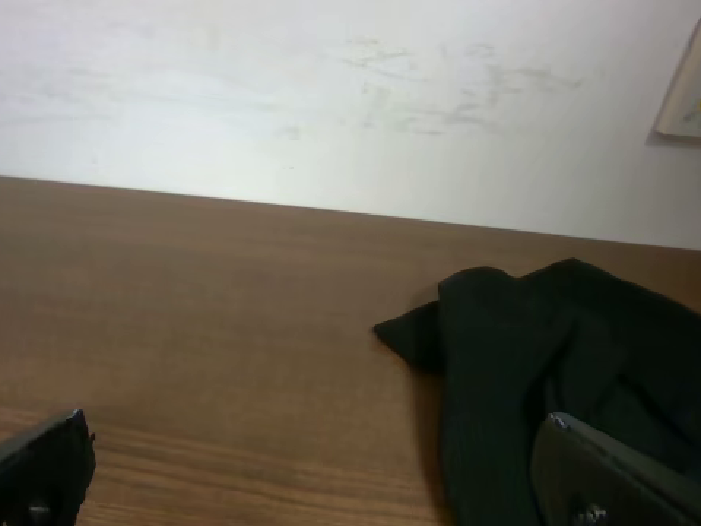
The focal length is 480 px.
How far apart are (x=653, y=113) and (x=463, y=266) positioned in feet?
0.892

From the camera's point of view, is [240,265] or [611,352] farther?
[240,265]

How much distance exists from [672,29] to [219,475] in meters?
0.593

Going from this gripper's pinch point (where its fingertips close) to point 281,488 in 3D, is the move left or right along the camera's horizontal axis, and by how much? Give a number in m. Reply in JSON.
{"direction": "left", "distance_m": 0.033}

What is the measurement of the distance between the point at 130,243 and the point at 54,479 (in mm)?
463

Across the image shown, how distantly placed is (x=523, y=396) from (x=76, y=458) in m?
0.298

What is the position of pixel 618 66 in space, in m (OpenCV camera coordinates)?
(0.286, -0.211, 0.527)

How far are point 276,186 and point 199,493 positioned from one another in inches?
16.74

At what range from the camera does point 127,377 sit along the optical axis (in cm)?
33.1

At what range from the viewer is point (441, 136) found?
1.889 ft

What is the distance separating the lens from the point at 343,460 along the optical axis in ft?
0.963

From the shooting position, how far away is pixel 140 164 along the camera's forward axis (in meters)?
0.607

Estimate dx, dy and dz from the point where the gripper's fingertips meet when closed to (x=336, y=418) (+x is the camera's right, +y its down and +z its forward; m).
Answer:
(-0.002, 0.072, 0.229)

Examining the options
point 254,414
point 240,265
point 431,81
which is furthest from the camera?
point 431,81

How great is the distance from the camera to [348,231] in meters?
0.579

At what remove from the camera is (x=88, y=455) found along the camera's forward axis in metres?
0.091

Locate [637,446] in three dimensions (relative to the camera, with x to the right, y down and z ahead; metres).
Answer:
(0.185, 0.118, 0.320)

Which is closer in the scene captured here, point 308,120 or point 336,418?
point 336,418

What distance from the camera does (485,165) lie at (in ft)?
1.933

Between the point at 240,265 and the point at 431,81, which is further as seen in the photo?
the point at 431,81

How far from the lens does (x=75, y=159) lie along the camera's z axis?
60.5 centimetres

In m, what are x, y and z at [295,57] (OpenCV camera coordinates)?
(-0.064, -0.238, 0.543)

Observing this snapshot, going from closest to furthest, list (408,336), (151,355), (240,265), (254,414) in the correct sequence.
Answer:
1. (254,414)
2. (151,355)
3. (408,336)
4. (240,265)

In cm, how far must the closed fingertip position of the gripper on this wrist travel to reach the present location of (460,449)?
22.2

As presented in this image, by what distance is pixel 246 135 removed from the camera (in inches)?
23.13

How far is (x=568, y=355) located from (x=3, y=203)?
2.068ft

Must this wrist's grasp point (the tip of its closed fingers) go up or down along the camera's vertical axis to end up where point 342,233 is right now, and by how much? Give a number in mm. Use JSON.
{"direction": "up", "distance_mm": 71}
